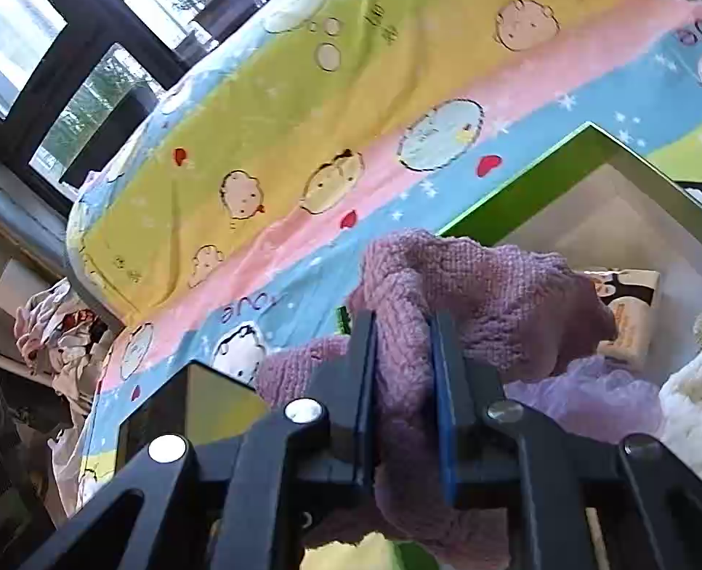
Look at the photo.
* **real distance point (132, 425) to point (489, 514):** 0.37 meters
* **point (528, 102) range from camera:** 0.37 meters
* **point (494, 427) distance to camera:** 0.08 meters
